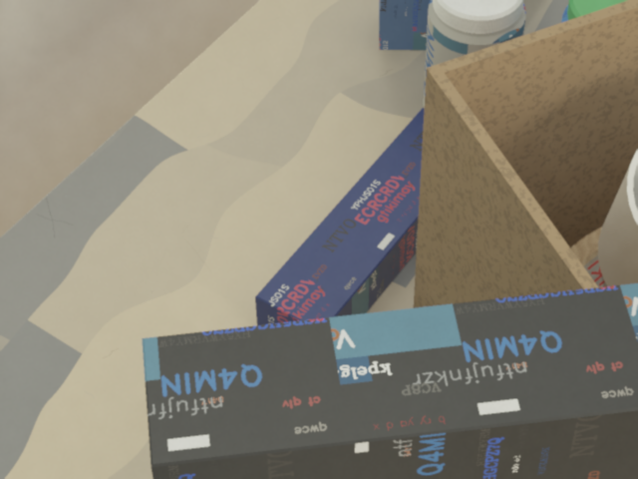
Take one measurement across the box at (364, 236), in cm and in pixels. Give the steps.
Real size ≈ 5.6 cm
Edge pixels: (333, 209), (401, 270)
Apparent size = sqrt((401 - 333)^2 + (270 - 209)^2) = 91 px
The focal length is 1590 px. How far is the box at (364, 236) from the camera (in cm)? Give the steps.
Depth = focal length * real size / apparent size = 1590 * 5.6 / 91 = 97.8 cm
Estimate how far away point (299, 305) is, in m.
0.93
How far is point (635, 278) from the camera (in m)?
0.82
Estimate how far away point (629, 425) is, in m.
0.57
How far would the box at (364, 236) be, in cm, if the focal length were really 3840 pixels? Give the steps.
Depth = focal length * real size / apparent size = 3840 * 5.6 / 91 = 236.3 cm
